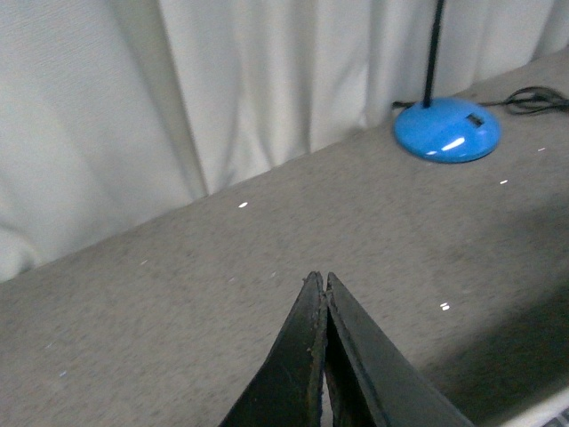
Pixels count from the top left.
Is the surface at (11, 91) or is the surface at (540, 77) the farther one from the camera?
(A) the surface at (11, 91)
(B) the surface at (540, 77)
(B) the surface at (540, 77)

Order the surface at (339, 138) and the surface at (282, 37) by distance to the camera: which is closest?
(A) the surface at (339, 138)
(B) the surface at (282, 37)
(B) the surface at (282, 37)

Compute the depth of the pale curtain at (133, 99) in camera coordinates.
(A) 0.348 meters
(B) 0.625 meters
(A) 0.348 meters

